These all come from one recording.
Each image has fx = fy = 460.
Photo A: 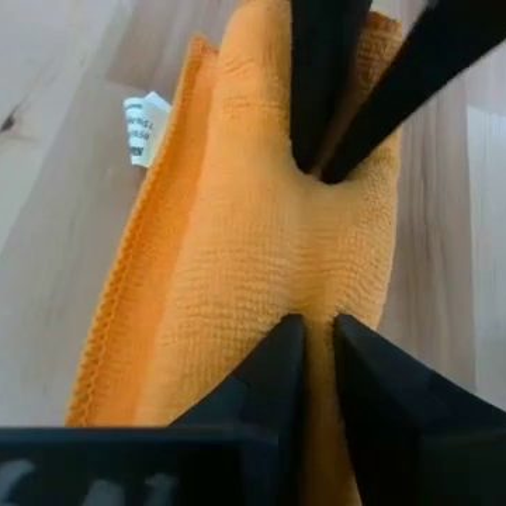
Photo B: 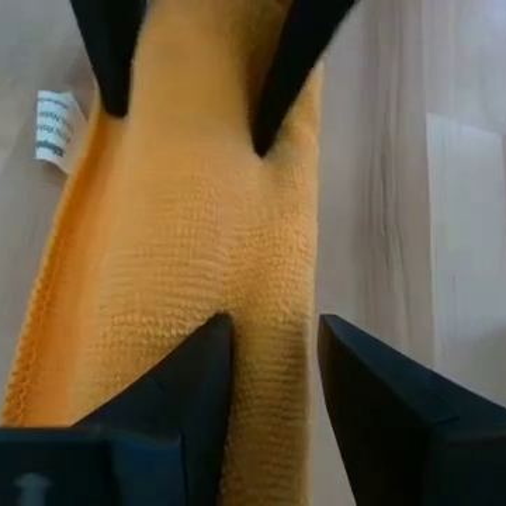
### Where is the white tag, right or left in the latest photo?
left

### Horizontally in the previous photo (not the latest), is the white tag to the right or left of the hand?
left

